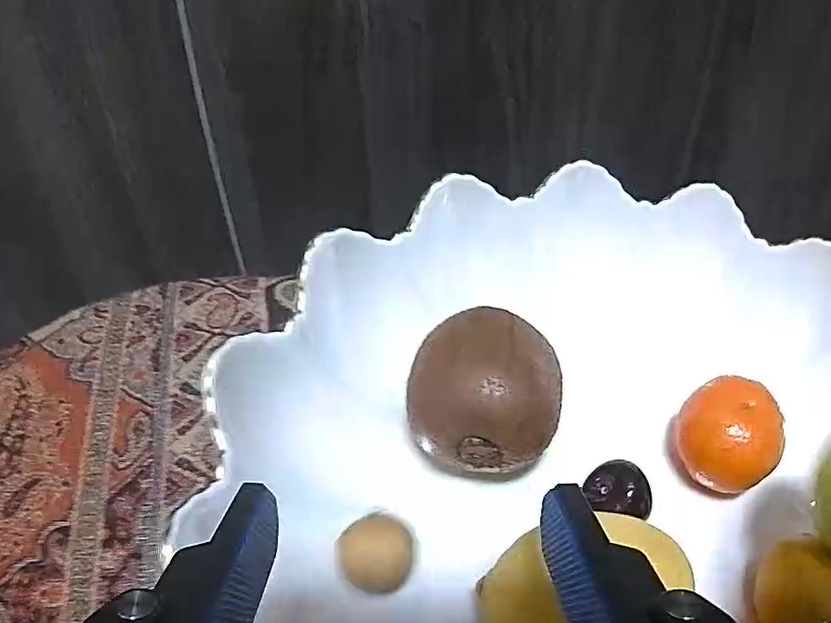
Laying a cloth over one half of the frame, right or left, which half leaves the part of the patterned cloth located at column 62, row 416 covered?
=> left
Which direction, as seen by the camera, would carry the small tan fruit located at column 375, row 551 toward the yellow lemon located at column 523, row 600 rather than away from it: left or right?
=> right
